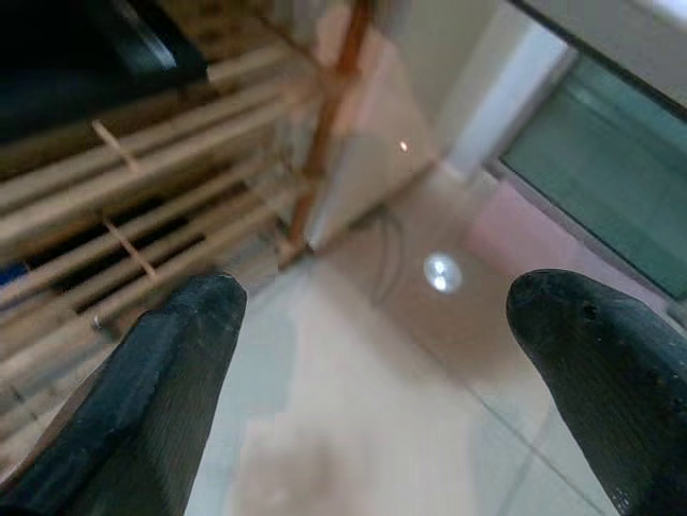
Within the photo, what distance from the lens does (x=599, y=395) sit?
0.241 ft

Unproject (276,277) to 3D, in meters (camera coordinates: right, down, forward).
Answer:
(-0.131, 0.048, 0.849)

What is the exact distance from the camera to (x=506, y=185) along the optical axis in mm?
1153

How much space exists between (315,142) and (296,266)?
1.026 feet

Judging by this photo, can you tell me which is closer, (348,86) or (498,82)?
(348,86)

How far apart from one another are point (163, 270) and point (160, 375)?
531 millimetres

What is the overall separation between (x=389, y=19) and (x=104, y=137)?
32.3 centimetres

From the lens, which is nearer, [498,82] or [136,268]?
[136,268]

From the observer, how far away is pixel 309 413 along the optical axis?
0.739 meters

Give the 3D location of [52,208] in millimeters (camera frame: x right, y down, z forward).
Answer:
(-226, -35, 334)

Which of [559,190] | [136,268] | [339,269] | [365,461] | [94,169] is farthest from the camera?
[559,190]

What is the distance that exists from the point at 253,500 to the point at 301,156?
0.523 meters

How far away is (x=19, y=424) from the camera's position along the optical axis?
573mm

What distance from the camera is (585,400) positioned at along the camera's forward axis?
3.05 inches

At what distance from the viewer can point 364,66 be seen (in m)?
0.530

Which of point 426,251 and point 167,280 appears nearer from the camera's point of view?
point 167,280

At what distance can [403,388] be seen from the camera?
0.803m

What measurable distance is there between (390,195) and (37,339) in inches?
29.50

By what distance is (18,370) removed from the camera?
466mm

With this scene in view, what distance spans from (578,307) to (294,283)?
788 mm

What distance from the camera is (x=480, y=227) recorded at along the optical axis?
103.7 centimetres

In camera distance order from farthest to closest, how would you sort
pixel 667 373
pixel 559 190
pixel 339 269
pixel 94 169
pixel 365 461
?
pixel 559 190 → pixel 339 269 → pixel 365 461 → pixel 94 169 → pixel 667 373

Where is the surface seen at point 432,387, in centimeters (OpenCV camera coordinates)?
(16.8, 25.3, 81.6)
